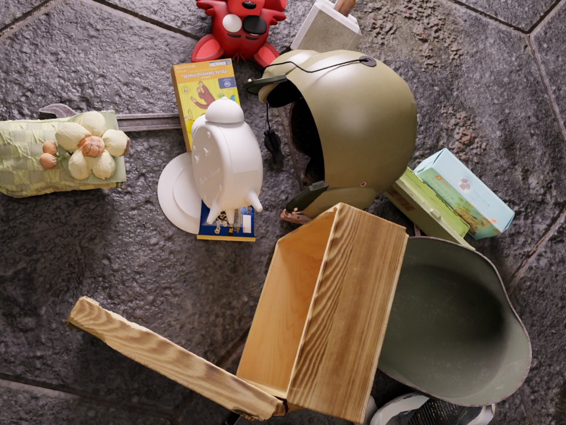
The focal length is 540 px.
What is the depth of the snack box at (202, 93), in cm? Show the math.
Edges: (173, 65), (190, 150)
Actual size ≈ 13.3 cm
Size in the image = sqrt((190 - 173)^2 + (150 - 65)^2) = 87 px
Depth = focal length * actual size / size in the image = 540 * 13.3 / 87 = 82.6 cm
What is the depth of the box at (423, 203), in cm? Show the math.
Edges: (399, 178), (473, 250)
Actual size ≈ 17.3 cm
Size in the image = sqrt((473 - 399)^2 + (250 - 178)^2) = 103 px
Depth = focal length * actual size / size in the image = 540 * 17.3 / 103 = 90.7 cm
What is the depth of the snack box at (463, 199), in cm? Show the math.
Edges: (427, 157), (502, 232)
Actual size ≈ 18.5 cm
Size in the image = sqrt((502 - 427)^2 + (232 - 157)^2) = 106 px
Depth = focal length * actual size / size in the image = 540 * 18.5 / 106 = 94.2 cm
